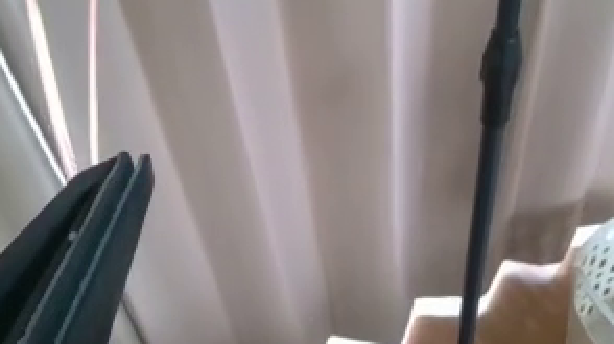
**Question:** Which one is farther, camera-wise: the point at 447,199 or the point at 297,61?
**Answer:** The point at 447,199.

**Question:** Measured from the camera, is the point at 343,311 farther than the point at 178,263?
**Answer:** Yes.

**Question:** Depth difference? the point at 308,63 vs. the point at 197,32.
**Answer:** 13.4 centimetres.

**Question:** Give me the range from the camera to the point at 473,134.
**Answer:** 104.7 centimetres.

